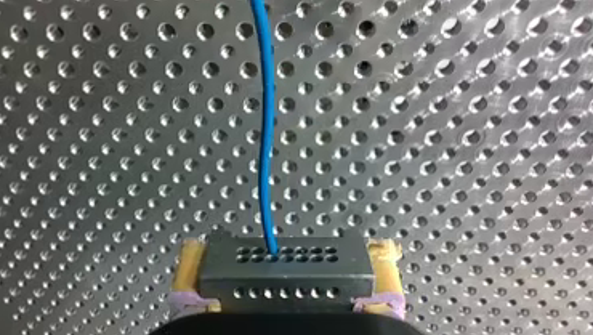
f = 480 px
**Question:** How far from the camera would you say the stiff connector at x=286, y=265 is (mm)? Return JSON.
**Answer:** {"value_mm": 110}

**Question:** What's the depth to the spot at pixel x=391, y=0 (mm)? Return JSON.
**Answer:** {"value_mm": 233}

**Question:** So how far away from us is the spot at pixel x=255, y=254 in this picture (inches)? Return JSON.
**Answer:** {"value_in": 4}

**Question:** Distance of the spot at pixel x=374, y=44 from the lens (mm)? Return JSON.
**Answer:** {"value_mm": 244}

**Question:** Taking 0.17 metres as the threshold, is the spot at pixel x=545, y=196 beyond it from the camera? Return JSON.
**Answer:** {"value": true}

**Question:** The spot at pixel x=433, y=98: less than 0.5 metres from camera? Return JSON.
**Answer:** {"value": true}

